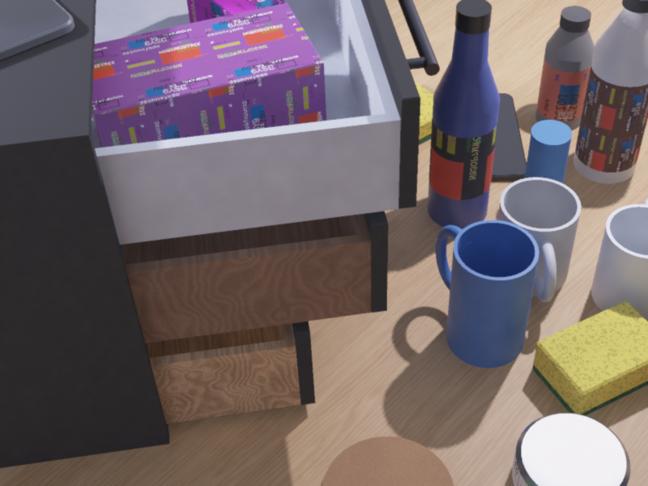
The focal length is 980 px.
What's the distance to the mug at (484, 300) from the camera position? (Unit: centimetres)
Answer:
77.9 cm
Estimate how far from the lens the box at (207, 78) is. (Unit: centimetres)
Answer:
66.6 cm
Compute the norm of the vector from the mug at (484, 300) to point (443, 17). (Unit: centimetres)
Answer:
55.9 cm
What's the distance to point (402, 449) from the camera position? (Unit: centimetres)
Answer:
77.9 cm
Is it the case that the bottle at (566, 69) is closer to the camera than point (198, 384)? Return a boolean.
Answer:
False
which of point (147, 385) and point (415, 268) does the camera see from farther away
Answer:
Point (415, 268)
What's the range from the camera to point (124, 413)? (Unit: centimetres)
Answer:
75.8 cm
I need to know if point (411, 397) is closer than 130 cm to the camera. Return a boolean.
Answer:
True
